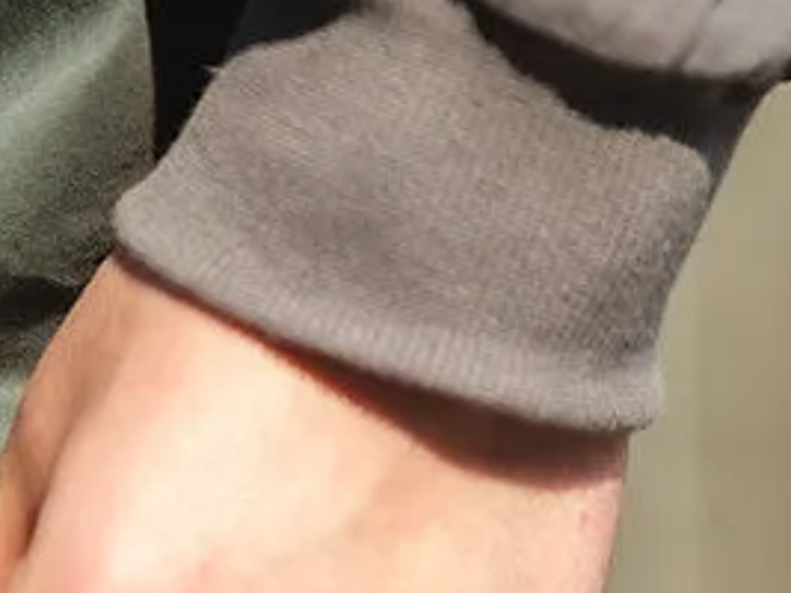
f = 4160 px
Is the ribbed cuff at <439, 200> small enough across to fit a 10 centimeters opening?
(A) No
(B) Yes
B
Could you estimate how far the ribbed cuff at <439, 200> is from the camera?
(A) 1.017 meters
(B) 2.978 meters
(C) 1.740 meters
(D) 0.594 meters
D
